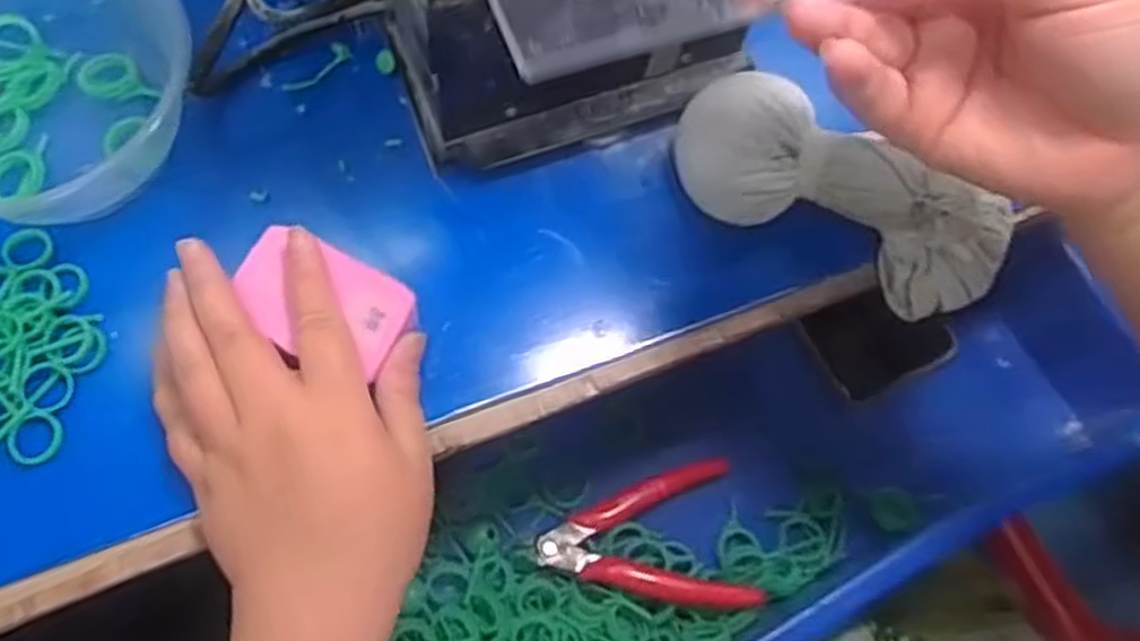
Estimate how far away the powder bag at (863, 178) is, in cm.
36.1
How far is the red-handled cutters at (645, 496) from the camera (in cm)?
44.8
